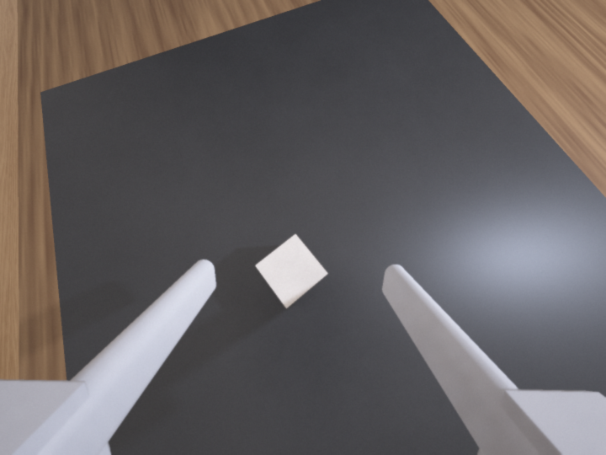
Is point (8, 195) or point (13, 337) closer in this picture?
point (13, 337)

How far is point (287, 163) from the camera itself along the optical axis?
0.174 metres

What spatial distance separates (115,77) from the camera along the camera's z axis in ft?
0.673

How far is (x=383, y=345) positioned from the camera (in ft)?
0.445

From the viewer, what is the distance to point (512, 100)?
18.3cm

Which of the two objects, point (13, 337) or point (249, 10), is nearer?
point (249, 10)

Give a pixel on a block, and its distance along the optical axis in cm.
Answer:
[291, 270], 12.1 cm

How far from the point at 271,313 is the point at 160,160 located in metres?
0.156

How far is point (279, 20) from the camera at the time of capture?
0.219 metres

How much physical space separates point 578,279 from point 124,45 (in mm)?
439

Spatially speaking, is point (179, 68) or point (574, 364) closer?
point (574, 364)

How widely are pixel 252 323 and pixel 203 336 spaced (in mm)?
34

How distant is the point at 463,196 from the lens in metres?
0.161

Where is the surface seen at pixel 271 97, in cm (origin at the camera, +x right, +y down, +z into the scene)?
(-2.9, -11.9, 19.3)

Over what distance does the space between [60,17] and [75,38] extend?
0.043 m

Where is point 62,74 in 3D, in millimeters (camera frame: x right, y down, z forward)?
(-238, -151, 209)

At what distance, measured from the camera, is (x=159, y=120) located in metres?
0.189

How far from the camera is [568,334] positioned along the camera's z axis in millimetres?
134
